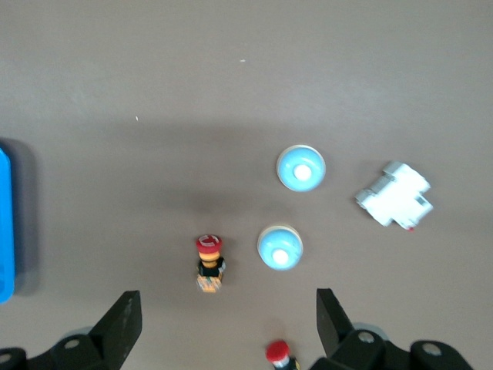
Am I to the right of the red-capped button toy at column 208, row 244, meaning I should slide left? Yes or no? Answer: Yes
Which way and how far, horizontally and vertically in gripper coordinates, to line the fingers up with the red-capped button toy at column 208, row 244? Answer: 43 mm left, 53 mm down
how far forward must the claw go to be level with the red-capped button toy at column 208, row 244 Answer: ~255 mm
